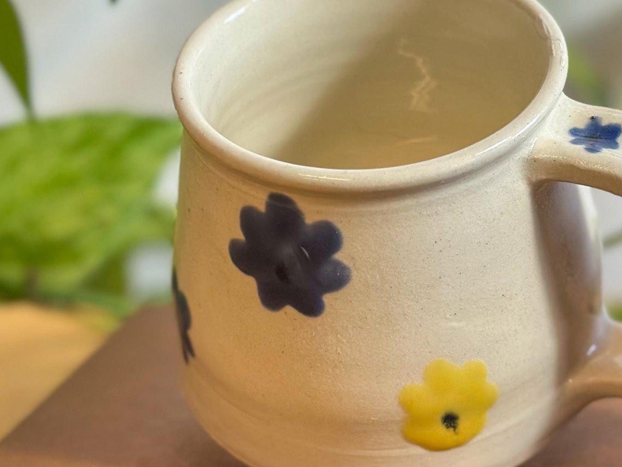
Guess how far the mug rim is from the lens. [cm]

From the viewpoint of this photo, the mug rim is 38.0 cm away.

